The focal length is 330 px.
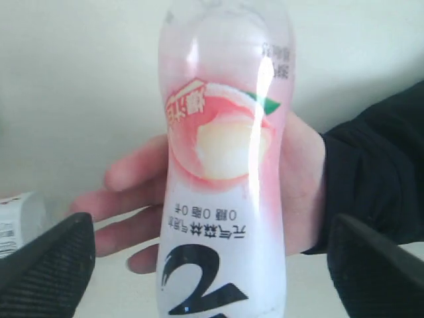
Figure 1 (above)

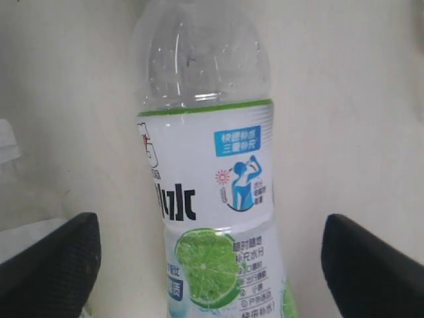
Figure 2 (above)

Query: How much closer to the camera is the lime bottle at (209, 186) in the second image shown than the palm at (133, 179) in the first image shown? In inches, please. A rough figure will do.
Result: 1
